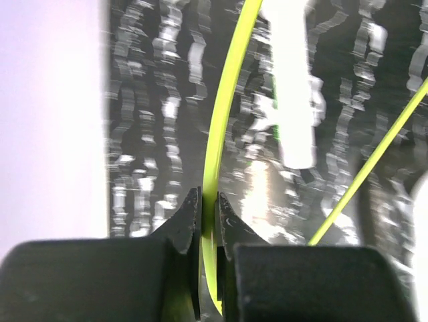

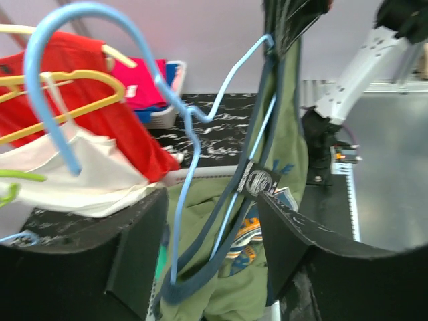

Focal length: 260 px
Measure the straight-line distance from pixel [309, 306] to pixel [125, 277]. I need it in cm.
6 cm
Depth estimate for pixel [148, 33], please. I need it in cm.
85 cm
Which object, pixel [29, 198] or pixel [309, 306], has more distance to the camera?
Pixel [29, 198]
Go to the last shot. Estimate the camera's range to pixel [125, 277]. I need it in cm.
9 cm
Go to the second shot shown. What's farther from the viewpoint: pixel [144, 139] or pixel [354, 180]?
Pixel [354, 180]
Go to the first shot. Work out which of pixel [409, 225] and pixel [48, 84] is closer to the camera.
Pixel [409, 225]
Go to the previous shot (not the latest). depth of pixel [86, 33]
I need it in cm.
39 cm
